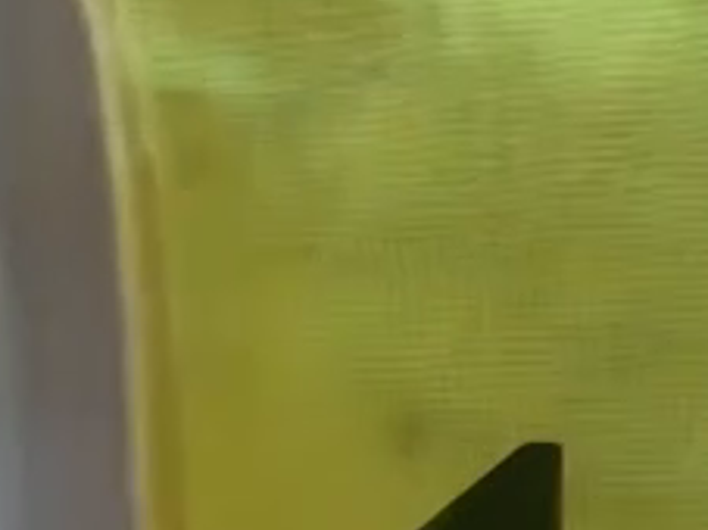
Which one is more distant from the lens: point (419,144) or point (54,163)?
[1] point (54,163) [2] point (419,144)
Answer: 1
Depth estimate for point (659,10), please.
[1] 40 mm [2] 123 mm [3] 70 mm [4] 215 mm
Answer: 2
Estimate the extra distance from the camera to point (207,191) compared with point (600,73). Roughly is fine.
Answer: 23 mm
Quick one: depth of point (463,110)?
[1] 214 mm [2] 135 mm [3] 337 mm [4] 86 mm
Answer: 2
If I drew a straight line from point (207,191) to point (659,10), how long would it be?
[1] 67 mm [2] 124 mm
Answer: 1
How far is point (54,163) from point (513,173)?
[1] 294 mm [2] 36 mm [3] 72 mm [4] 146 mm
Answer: 3
